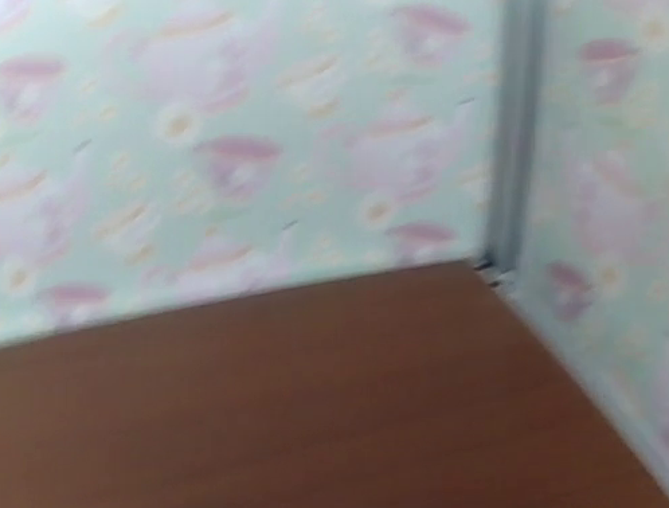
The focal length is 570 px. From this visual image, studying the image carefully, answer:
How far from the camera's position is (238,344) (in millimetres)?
395

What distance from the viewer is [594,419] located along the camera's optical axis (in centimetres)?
32.3

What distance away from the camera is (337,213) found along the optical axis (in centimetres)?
48.7

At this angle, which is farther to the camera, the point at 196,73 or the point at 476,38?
the point at 476,38

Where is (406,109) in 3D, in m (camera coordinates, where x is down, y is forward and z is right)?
(-0.121, 0.460, 0.058)

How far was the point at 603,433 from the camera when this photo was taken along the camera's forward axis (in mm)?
313

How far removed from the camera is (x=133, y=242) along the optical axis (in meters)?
0.445

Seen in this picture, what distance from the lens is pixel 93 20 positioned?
1.171 ft

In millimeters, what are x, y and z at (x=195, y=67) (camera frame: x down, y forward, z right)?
(-141, 398, -104)

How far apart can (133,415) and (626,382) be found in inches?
14.34

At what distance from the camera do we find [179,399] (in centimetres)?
34.7

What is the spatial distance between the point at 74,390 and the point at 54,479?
0.079 m

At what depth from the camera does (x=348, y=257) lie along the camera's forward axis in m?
0.509

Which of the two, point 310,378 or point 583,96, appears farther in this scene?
point 583,96

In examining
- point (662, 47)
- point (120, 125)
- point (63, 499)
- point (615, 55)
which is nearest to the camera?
point (63, 499)

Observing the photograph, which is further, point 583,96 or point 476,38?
point 476,38

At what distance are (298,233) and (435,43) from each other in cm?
19.8

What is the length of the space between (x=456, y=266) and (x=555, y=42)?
21.6 centimetres

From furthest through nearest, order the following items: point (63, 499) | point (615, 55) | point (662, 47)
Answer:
point (615, 55), point (662, 47), point (63, 499)

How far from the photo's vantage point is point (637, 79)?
34.2cm

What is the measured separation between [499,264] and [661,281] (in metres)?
0.188

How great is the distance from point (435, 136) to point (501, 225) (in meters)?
0.104

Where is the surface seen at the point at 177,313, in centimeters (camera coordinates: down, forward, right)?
(4.4, 42.9, -12.2)
